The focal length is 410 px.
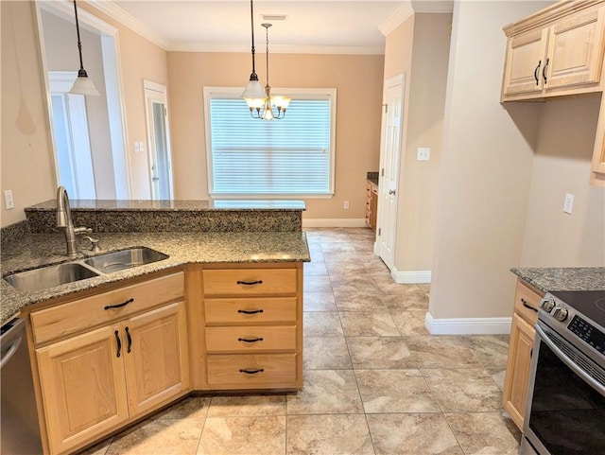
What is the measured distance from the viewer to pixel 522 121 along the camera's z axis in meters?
2.81

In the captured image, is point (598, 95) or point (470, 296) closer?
point (598, 95)

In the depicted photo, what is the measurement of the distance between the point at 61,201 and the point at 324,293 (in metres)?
2.49

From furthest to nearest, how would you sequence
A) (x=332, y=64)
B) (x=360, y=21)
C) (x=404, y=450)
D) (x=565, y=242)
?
(x=332, y=64) > (x=360, y=21) > (x=565, y=242) > (x=404, y=450)

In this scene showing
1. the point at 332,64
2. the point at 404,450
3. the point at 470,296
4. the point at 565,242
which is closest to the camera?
the point at 404,450

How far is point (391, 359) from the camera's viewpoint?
2850 millimetres

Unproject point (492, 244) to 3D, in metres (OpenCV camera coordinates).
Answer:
(1.41, 0.13, 3.02)

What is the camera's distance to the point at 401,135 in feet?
13.4

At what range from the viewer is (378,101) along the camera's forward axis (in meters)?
6.15

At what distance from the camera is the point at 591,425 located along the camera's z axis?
4.82 feet

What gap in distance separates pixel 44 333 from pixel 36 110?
64.5 inches

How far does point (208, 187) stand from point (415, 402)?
15.7 ft

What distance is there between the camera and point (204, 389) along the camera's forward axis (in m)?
2.40

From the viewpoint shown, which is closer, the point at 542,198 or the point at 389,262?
the point at 542,198

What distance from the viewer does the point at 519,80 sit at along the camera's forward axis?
253cm

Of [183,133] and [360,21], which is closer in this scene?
[360,21]

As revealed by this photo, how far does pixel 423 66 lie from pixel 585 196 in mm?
2022

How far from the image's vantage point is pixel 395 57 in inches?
169

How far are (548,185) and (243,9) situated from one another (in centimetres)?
312

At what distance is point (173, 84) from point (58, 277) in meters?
4.49

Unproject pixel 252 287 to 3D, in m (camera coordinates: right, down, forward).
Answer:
(-0.27, 0.33, 2.24)

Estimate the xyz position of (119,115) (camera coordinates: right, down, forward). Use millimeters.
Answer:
(-1840, -1122, 4105)

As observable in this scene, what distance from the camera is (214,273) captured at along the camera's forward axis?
2.20 m
